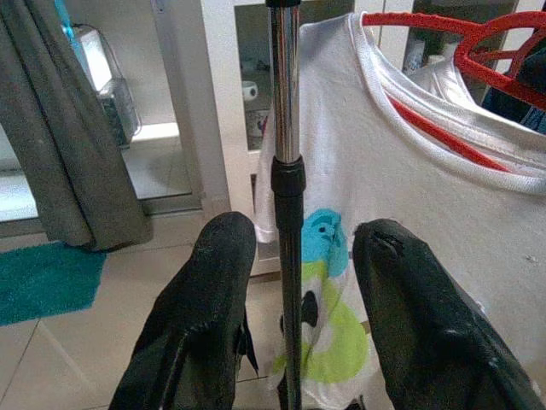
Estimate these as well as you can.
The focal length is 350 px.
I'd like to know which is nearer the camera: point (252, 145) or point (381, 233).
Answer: point (381, 233)
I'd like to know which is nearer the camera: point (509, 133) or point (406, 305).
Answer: point (406, 305)
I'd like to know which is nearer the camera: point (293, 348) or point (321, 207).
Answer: point (321, 207)
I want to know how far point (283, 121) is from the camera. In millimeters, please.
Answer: 274 millimetres
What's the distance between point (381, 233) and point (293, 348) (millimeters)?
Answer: 427 millimetres
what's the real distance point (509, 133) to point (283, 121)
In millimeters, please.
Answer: 166 millimetres
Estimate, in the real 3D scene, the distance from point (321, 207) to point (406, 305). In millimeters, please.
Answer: 332 millimetres
